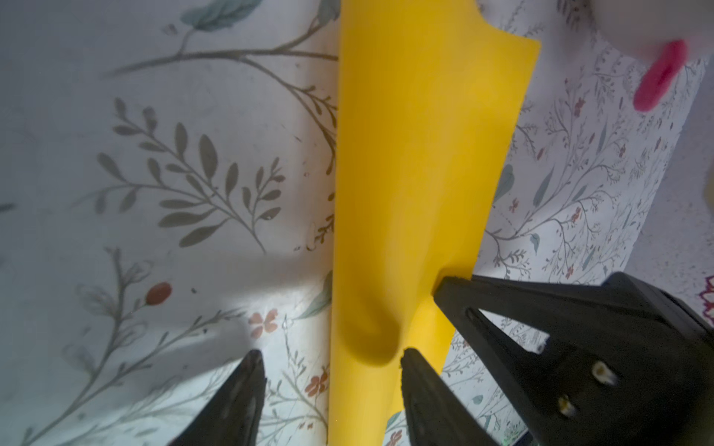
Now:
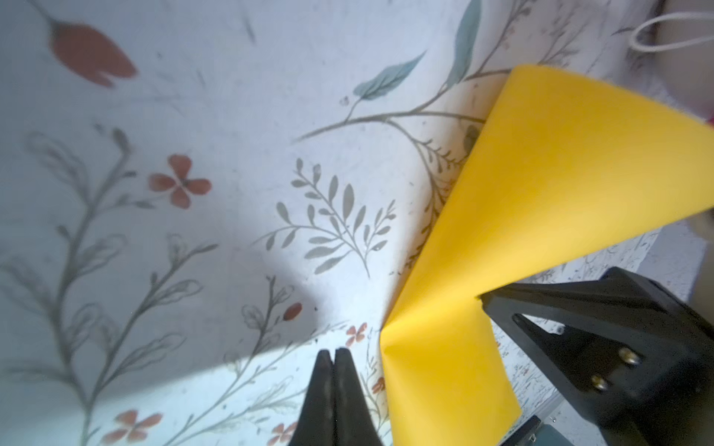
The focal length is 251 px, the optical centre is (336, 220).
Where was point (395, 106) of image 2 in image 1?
[250, 41]
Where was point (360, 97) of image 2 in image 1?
[194, 27]
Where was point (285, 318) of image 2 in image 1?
[148, 302]
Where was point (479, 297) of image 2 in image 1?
[428, 279]
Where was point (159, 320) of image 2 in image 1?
out of view
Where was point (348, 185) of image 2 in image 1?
[203, 136]
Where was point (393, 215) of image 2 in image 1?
[281, 177]
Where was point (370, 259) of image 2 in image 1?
[261, 230]
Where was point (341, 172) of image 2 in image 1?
[188, 119]
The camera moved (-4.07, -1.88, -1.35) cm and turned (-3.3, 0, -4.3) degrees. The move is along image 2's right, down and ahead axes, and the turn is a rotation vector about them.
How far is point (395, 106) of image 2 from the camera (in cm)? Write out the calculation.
Same point in image 1: (250, 41)
Lens distortion: small, but non-square pixels can throw off triangulation
Estimated depth ≈ 8.3 cm
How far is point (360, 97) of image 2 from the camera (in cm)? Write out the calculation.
Same point in image 1: (194, 27)
Lens distortion: small, but non-square pixels can throw off triangulation
Estimated depth ≈ 7.6 cm
